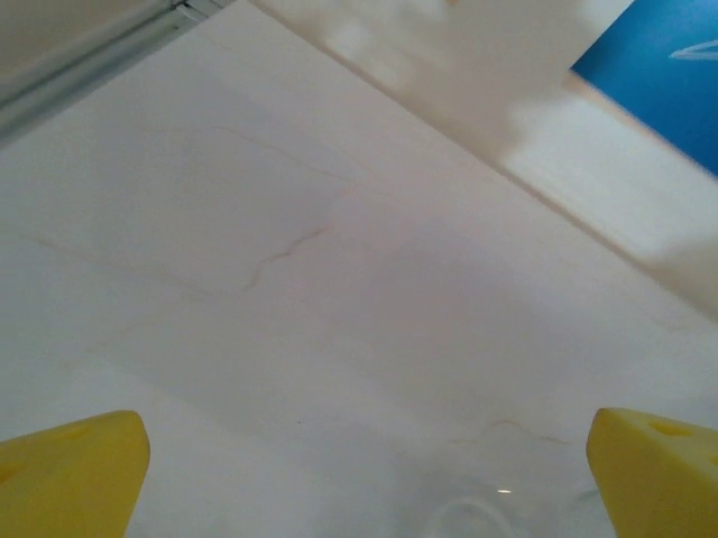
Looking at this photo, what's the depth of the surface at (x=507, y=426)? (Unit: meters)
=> 0.35m
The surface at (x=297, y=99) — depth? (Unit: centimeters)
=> 43cm
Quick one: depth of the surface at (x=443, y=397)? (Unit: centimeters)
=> 34cm
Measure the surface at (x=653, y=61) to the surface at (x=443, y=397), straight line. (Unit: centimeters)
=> 37cm
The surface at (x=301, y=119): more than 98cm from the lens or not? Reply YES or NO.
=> NO
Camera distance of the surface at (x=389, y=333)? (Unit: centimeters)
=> 34cm
